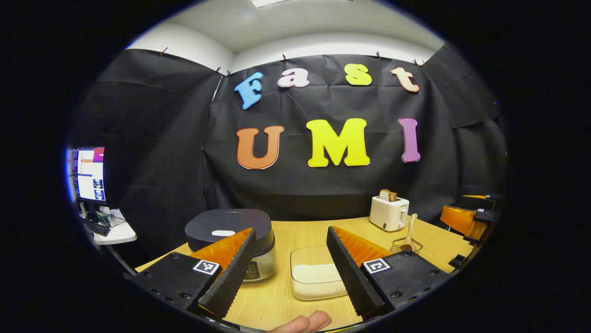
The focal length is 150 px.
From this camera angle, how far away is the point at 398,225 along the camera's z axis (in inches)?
17.20

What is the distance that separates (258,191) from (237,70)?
113.7 centimetres

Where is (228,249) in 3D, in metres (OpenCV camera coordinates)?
(-0.052, 0.074, 0.090)

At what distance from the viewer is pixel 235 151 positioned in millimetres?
814

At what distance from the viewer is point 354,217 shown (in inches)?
27.42

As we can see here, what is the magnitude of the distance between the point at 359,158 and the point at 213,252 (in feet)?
2.31

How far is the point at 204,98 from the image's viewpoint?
2.709 feet

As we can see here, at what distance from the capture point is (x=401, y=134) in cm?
58.8

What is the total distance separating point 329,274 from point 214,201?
82.2cm

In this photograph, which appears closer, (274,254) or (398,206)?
(274,254)

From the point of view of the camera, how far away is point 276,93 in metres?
0.79

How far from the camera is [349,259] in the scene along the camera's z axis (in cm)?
7.5

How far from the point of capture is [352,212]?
0.69 m

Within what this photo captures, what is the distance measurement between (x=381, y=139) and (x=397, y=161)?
0.15 metres

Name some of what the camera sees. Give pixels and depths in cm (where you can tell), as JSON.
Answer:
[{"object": "black cloth wall", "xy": [332, 185], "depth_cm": 69.7}, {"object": "screen", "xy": [90, 174]}, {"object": "lidded cooker", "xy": [246, 221]}, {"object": "wooden desk", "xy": [300, 233], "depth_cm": 56.3}]

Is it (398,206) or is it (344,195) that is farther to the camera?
(344,195)

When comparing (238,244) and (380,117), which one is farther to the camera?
(380,117)

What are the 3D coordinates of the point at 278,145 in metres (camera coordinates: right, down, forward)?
(-0.086, -0.131, 0.763)
